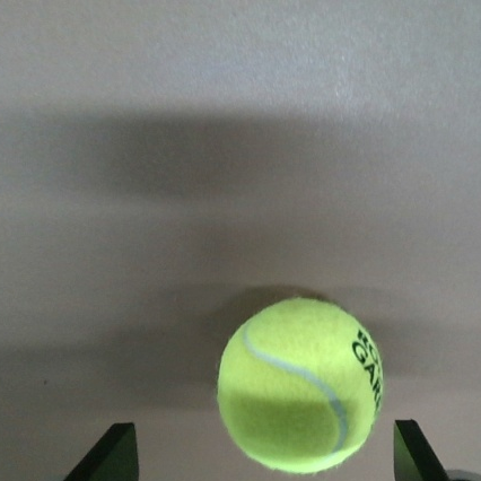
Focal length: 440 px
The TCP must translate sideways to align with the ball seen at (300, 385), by 13 millimeters right.
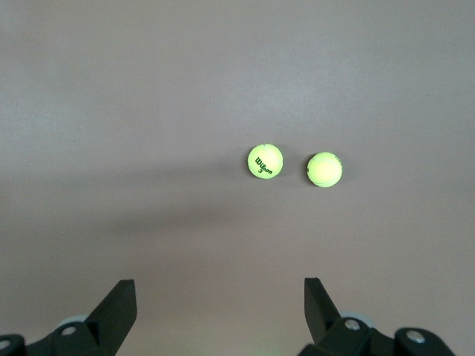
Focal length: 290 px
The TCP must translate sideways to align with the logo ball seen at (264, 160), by 61 millimeters right.
